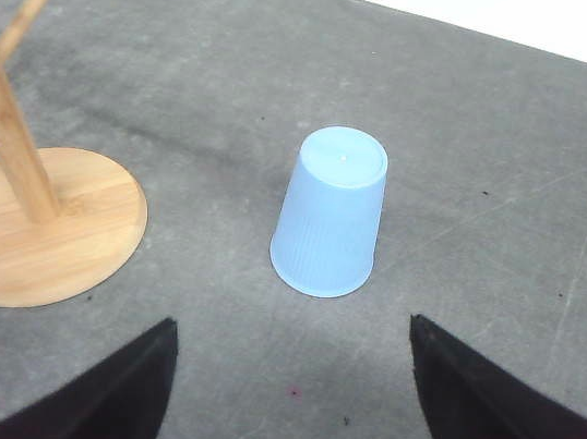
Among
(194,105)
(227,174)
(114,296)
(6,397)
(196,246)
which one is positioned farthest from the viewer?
(194,105)

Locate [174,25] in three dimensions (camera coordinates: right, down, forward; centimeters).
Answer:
(-14.3, -23.3, 59.2)

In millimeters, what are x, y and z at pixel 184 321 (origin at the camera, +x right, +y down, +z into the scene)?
(-77, 73, 351)

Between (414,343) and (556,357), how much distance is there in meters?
0.30

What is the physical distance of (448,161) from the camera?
486mm

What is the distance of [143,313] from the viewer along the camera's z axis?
35.2 centimetres

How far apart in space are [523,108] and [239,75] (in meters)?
0.32

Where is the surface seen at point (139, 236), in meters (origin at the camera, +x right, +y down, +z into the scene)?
(-0.121, 0.014, 0.387)

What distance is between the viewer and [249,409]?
1.040ft

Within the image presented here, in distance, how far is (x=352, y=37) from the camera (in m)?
0.61

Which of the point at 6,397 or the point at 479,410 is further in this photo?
the point at 6,397

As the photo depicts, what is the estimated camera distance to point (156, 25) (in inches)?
23.14

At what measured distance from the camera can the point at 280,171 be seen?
1.491 feet

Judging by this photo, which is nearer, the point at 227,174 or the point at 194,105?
the point at 227,174

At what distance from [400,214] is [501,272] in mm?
94

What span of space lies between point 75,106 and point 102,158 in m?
0.10

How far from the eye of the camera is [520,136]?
521 mm

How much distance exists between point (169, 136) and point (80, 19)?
0.23 m

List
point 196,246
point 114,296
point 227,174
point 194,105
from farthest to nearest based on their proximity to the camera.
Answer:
point 194,105, point 227,174, point 196,246, point 114,296

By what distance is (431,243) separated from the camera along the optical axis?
417 millimetres

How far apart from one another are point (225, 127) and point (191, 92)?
0.07 m

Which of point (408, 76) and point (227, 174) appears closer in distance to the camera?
point (227, 174)

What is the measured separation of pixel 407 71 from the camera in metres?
0.58
